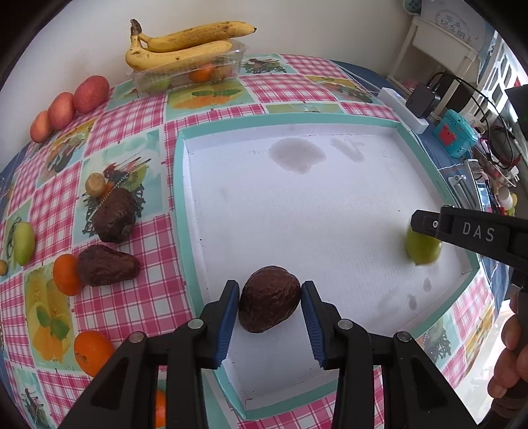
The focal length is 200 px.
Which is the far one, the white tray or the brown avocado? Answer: The white tray.
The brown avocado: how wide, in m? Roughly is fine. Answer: About 0.03 metres.
